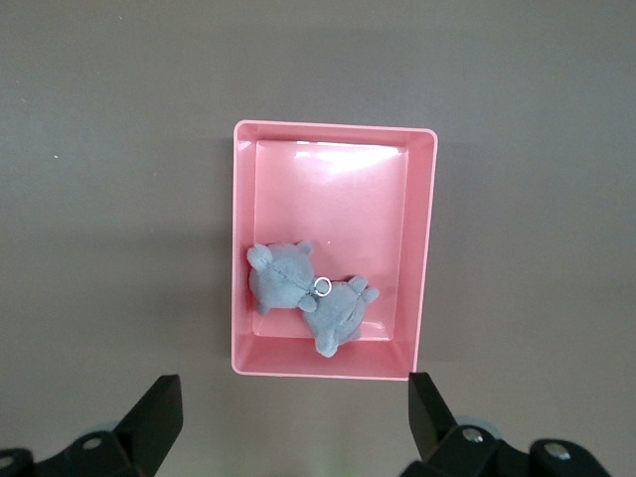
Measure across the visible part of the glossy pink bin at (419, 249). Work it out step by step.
Actual span ≈ 32.1 cm
Opposite edges: (323, 376), (336, 125)
Apparent span = √((336 - 323)² + (376 - 125)²) = 251 px
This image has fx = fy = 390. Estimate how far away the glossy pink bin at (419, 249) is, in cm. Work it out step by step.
Depth = focal length × actual span / apparent span = 390 × 32.1 / 251 = 49.9 cm
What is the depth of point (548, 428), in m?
0.621
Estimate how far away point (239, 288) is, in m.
0.508
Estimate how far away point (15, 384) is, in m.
0.604
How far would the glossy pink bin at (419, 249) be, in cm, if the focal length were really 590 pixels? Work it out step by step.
Depth = focal length × actual span / apparent span = 590 × 32.1 / 251 = 75.5 cm
